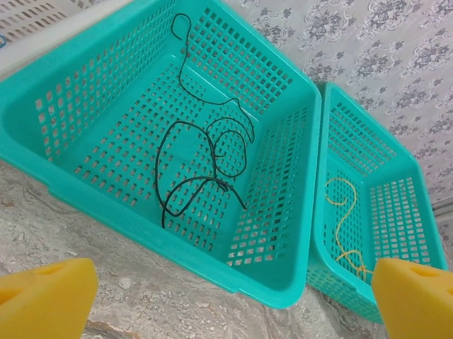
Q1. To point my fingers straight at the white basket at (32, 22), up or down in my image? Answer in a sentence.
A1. The gripper, to aim squarely at the white basket at (32, 22), must move in the image up.

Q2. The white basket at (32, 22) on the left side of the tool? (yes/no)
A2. Yes

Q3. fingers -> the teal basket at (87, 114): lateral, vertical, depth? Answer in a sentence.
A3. To touch the teal basket at (87, 114), the robot must shift its gripper 5.8 inches left, 0.1 inches up and 8.0 inches forward.

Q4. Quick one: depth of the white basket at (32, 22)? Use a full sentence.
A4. The distance from the camera to the white basket at (32, 22) comes out to 12.6 inches.

